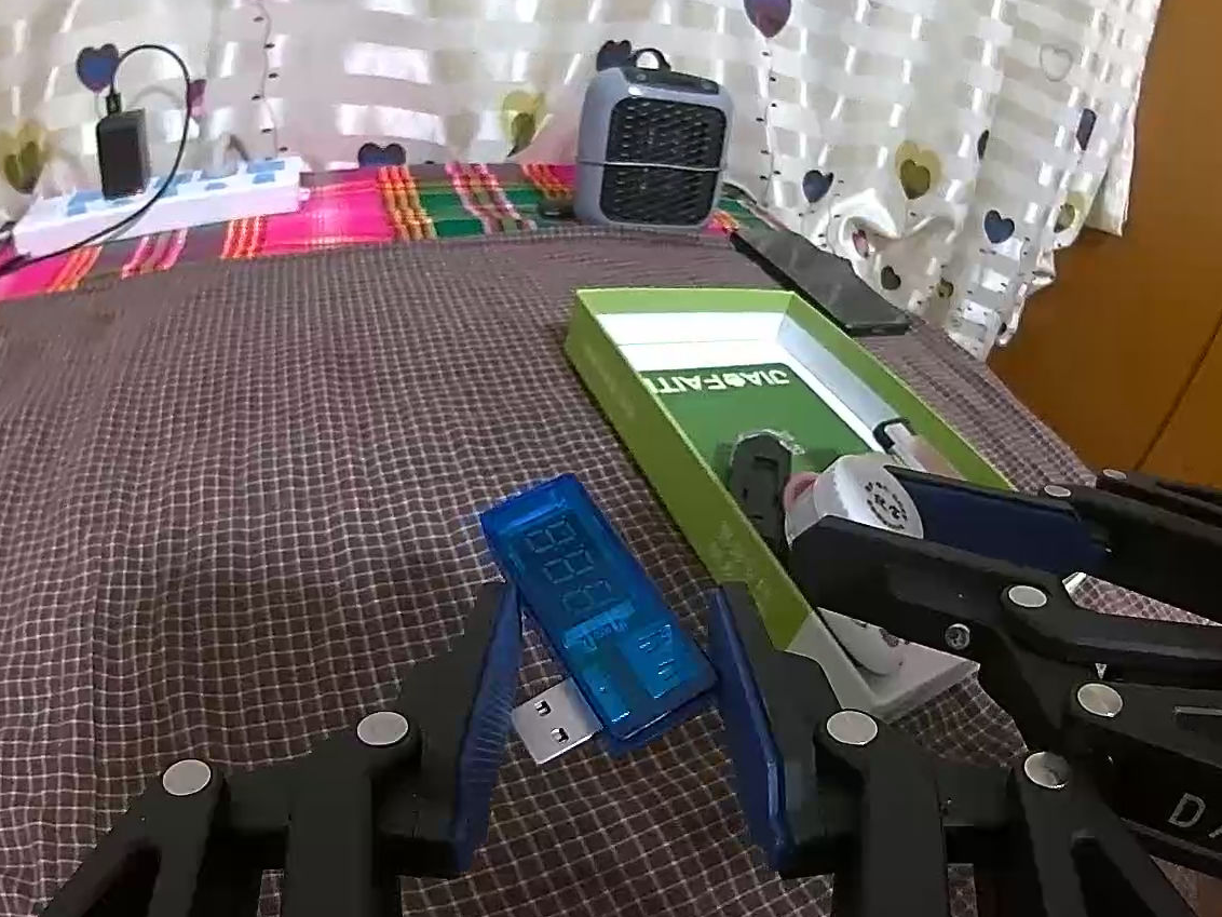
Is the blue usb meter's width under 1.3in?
Yep.
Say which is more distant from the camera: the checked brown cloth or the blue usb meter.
The checked brown cloth.
